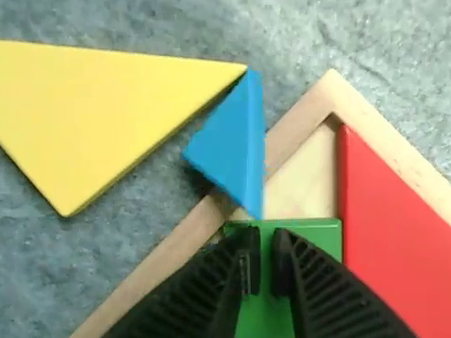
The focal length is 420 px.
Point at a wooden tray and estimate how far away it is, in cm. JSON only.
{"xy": [399, 159], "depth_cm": 12.6}
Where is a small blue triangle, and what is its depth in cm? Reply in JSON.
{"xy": [229, 146], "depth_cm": 11.6}
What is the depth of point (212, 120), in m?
0.121
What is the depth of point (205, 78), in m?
0.122
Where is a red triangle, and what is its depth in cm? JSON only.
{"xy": [417, 254], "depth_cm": 12.6}
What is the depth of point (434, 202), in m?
0.127
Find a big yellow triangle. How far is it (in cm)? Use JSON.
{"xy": [92, 114], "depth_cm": 12.0}
